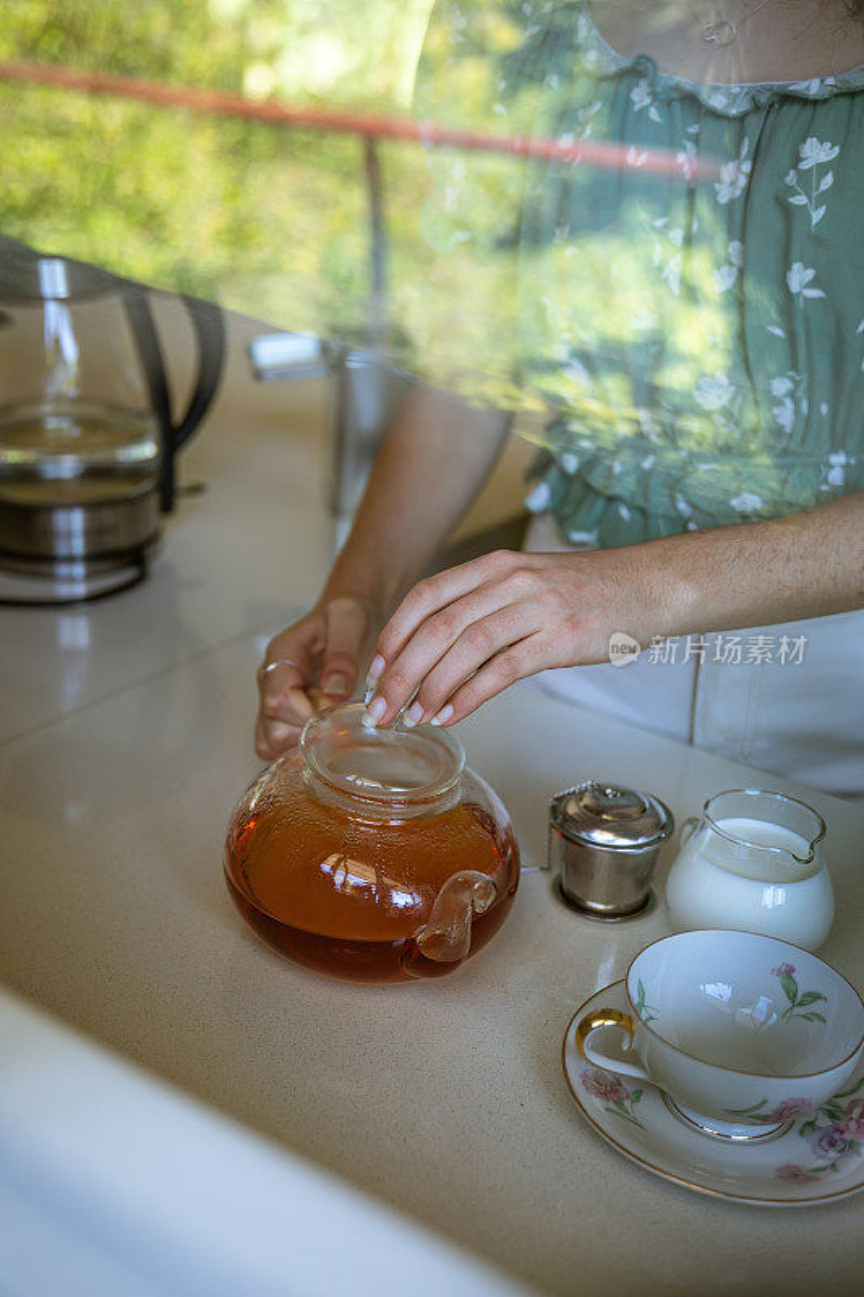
Q: Checking: how far is the white milk jug located at (752, 869) from point (440, 937)?
A: 318 millimetres
B: 163 millimetres
C: 621 millimetres
D: 1213 millimetres
A: B
Q: Checking: how far is point (281, 109) from the glass teapot located at (372, 853)?
A: 1328 millimetres
B: 395 millimetres
C: 725 millimetres
D: 216 millimetres
A: B
Q: Checking: how far is point (209, 188) from point (741, 514)?
A: 81 millimetres
B: 40 millimetres
C: 341 millimetres
D: 166 millimetres
A: C
Q: Is the distance from the camera to point (209, 188) smaller than the distance from the camera to point (440, 937)?
A: No
B: Yes
A: A
Q: quick q: the glass teapot located at (372, 853) under 2000 millimetres from the cam?
A: No
B: Yes
A: B
Q: What's the distance from my viewpoint to the white milk jug located at (752, 869)?
A: 1903 millimetres
B: 981 millimetres
A: B
Q: Compute the depth of point (281, 109) in camera coordinates.
A: 1038 millimetres
B: 2400 millimetres
C: 683 millimetres
D: 1578 millimetres
A: A
Q: What's the z-distance of point (741, 514) from the camera?
A: 3360 millimetres
B: 1049 millimetres
C: 1877 millimetres
A: B
